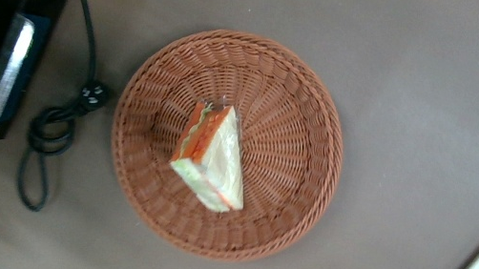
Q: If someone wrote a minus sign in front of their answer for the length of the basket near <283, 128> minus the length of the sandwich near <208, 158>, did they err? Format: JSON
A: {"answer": "yes"}
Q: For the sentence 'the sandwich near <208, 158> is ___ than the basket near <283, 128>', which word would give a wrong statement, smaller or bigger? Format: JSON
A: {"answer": "bigger"}
